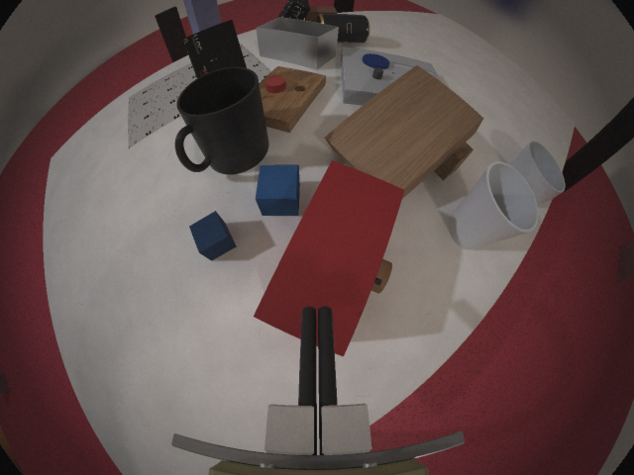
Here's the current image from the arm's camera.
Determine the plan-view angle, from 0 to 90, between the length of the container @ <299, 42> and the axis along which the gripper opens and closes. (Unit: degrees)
31
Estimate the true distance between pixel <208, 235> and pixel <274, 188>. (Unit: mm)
81
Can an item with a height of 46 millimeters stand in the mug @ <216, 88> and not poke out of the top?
yes
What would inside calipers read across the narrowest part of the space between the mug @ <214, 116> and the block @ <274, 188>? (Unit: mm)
33
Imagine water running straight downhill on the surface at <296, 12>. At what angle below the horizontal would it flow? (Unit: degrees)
90
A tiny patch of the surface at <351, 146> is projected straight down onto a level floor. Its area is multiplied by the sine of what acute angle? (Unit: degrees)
64
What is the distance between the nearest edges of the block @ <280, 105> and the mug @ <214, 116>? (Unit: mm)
7
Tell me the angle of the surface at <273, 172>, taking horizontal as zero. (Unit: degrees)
0
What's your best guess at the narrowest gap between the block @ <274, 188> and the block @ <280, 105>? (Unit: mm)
88
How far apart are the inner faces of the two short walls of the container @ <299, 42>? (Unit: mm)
136
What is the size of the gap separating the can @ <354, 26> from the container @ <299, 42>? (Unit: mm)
27
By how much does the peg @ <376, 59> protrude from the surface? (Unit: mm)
7
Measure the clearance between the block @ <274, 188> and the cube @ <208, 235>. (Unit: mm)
42
